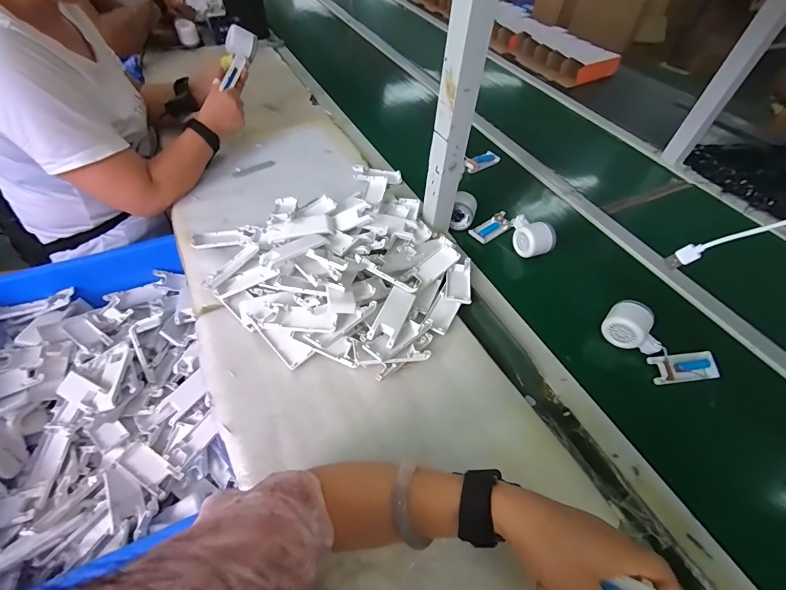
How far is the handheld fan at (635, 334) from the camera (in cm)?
54.6
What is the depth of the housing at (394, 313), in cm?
53.1
